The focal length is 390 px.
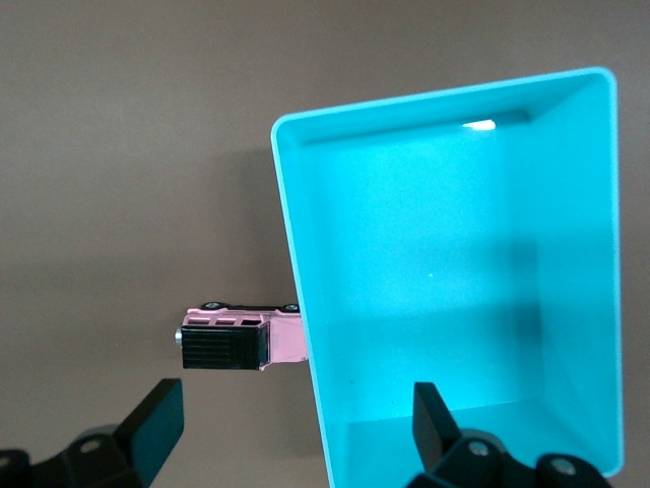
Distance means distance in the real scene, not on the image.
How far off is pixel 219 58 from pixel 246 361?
0.279 meters

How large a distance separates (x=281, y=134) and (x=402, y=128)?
13.1 centimetres

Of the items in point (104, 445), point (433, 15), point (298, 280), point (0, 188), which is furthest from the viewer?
point (0, 188)

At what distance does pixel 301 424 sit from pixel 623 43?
485 mm

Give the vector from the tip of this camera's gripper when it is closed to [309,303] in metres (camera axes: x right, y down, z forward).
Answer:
(-0.004, -0.012, 0.161)

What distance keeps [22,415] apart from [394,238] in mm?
437

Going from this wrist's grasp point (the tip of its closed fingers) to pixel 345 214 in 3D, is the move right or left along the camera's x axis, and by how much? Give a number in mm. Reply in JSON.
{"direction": "right", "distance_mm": 29}

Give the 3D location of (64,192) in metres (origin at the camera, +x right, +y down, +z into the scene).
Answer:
(-0.256, -0.051, 0.379)

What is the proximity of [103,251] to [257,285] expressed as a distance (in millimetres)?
157

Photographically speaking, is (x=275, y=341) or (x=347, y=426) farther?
(x=347, y=426)

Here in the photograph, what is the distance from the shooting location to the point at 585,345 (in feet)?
1.084

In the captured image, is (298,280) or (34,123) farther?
(34,123)

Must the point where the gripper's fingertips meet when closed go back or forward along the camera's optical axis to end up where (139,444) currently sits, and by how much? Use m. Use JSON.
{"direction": "back", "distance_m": 0.048}

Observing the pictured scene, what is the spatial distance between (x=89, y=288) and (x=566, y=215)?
454 mm

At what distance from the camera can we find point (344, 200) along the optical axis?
1.252 ft

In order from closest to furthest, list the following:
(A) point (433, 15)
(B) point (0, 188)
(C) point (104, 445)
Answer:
1. (C) point (104, 445)
2. (A) point (433, 15)
3. (B) point (0, 188)

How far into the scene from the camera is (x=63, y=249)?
388mm

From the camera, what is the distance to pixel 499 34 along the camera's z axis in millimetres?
355

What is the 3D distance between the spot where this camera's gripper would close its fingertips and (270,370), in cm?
26.3

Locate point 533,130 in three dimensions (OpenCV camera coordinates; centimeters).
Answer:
(19.2, -10.7, 36.4)

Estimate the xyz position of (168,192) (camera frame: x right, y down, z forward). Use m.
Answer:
(-0.154, -0.051, 0.379)

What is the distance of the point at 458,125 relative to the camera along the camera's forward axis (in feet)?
1.208

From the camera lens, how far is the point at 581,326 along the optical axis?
33.2 cm

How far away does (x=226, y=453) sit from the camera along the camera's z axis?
42.7cm

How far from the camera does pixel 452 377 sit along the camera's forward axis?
413mm

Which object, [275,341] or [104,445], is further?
[275,341]

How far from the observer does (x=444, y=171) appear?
37.6cm
